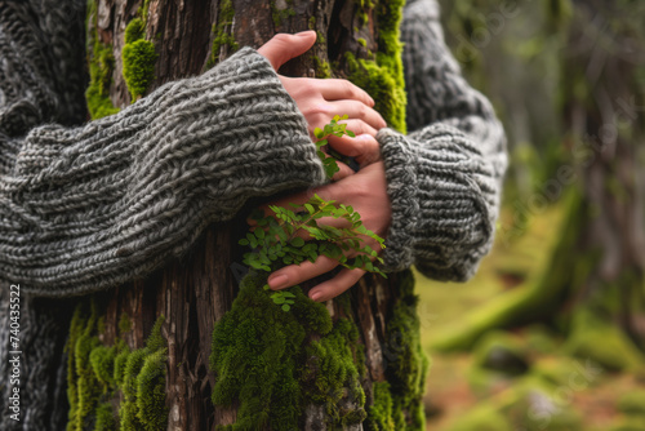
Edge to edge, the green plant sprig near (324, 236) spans 11 cm.
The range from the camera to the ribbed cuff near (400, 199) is 63 cm.
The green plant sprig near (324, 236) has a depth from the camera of 60 cm.
